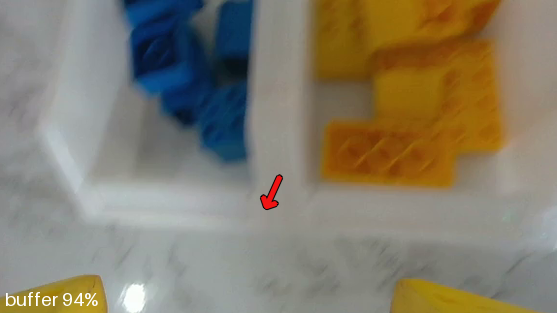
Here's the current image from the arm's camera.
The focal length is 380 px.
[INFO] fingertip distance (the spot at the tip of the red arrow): 9.3 centimeters.
